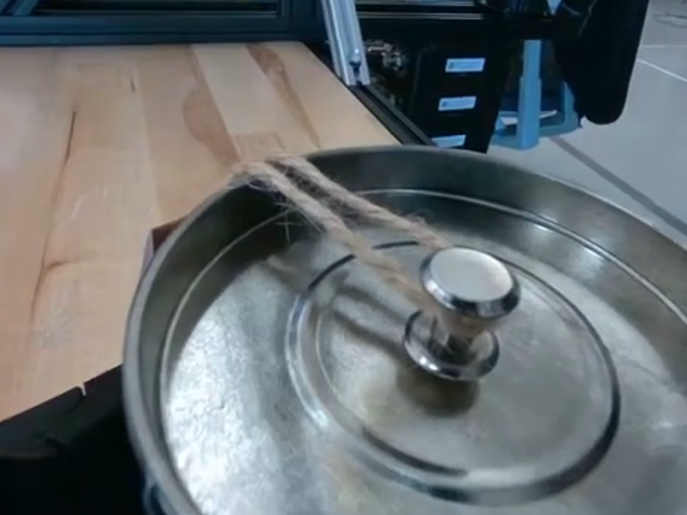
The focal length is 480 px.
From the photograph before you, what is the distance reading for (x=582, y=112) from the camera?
48.71 inches

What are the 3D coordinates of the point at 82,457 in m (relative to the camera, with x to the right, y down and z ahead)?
(-0.034, 0.026, 0.061)

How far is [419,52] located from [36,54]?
0.326 m

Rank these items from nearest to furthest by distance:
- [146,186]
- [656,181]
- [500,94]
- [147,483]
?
1. [147,483]
2. [146,186]
3. [500,94]
4. [656,181]

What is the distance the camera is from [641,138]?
8.117ft

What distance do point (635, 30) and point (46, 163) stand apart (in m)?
1.251

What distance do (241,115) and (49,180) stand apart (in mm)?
117

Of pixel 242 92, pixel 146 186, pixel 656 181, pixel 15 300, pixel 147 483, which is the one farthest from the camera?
pixel 656 181

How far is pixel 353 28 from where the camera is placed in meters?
0.368

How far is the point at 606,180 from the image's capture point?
2081 mm

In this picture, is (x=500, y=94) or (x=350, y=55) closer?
(x=350, y=55)

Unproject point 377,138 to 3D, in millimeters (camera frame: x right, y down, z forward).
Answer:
(21, -72, 291)

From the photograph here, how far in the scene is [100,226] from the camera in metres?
0.203

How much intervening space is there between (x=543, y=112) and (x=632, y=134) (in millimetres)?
1646

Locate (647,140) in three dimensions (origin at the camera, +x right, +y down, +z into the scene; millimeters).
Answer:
(1580, -609, 2466)

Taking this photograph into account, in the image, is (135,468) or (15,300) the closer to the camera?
(135,468)

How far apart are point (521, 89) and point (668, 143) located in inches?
74.37

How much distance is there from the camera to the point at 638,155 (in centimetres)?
232.4

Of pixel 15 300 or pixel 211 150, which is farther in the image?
pixel 211 150

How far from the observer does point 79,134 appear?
263 mm

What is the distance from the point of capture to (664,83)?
3.223 metres

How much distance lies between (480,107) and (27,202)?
447 millimetres

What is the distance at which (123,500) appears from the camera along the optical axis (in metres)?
0.071
